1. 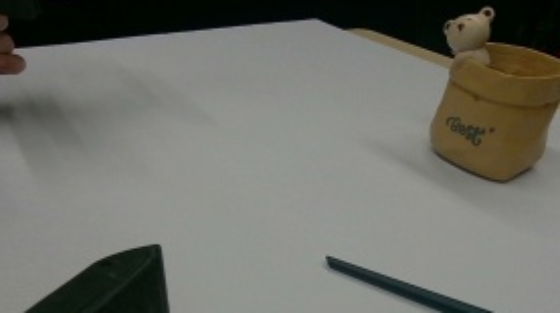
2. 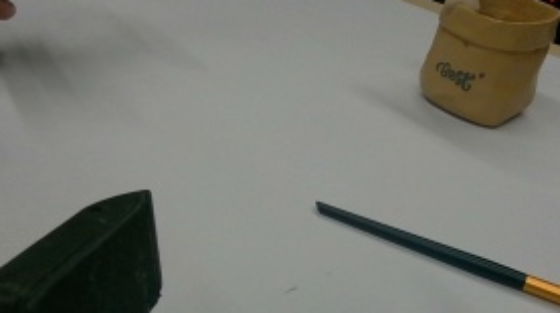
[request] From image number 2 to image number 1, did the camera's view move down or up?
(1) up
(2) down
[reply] 1
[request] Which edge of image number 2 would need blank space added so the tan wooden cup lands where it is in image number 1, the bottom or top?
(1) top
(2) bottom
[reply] 1
